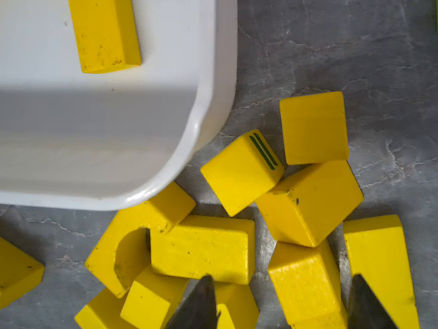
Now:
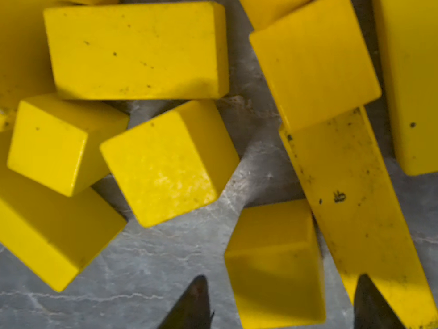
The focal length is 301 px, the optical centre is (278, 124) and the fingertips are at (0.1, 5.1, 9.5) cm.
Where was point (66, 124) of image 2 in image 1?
[158, 297]
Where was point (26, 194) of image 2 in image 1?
out of view
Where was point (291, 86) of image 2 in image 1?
[289, 300]
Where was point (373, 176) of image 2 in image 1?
out of view
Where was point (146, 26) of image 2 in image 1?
[208, 240]
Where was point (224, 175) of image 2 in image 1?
out of view
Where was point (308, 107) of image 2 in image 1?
[299, 312]
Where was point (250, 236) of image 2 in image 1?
out of view
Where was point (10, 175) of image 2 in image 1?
[120, 321]
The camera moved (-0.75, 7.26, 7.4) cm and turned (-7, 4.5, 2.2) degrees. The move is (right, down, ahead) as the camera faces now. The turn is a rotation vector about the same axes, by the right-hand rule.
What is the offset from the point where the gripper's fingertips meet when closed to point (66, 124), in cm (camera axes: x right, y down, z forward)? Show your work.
Same point in image 1: (158, 297)
Lens distortion: small, but non-square pixels can throw off triangulation
Depth by eye ≈ 10.0 cm
Right of the camera = (x - centre x) × depth / focal length = (66 - 278) × 10.0 / 301 = -7.0 cm
Down from the camera = (y - centre y) × depth / focal length = (124 - 124) × 10.0 / 301 = 0.0 cm
Offset = (right, down, depth) - fingertips = (-7.0, 0.0, 10.0) - (0.1, 5.1, 9.5) = (-7.1, -5.1, 0.5) cm
Would the fingertips close on that exact spot? no
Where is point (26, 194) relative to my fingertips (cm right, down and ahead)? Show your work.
Same point in image 1: out of view, so can't triangulate
Depth by eye ≈ 10.8 cm
Right of the camera = (x - centre x) × depth / focal length = (26 - 278) × 10.8 / 301 = -9.0 cm
Down from the camera = (y - centre y) × depth / focal length = (194 - 124) × 10.8 / 301 = 2.5 cm
Offset = (right, down, depth) - fingertips = (-9.0, 2.5, 10.8) - (0.1, 5.1, 9.5) = (-9.1, -2.6, 1.3) cm
Would the fingertips close on that exact spot? no
